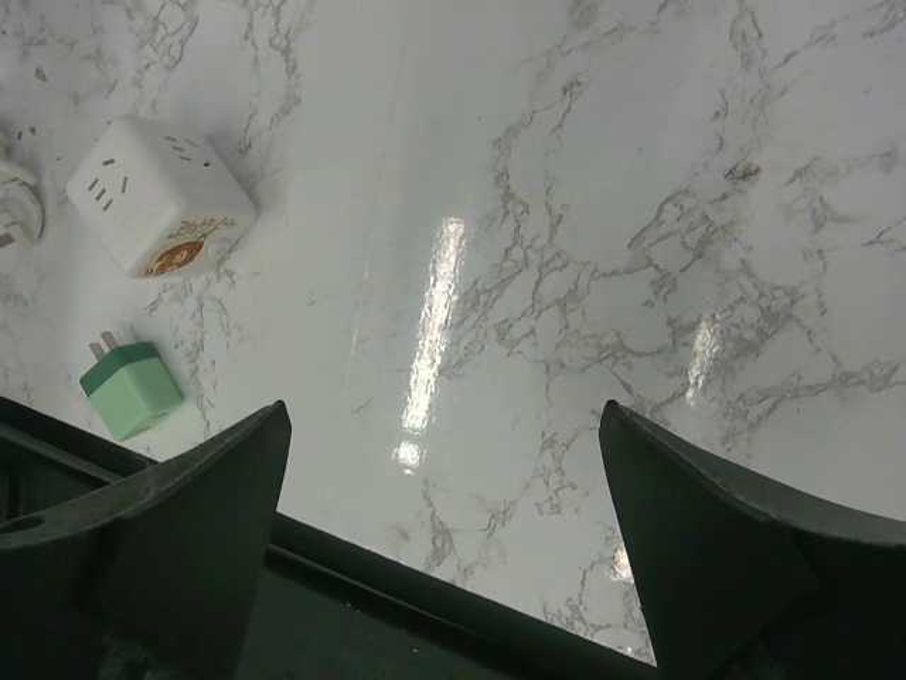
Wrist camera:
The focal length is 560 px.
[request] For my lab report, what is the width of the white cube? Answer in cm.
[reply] 6.9
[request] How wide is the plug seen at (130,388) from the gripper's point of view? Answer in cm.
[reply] 4.6
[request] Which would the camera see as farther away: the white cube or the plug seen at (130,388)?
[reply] plug
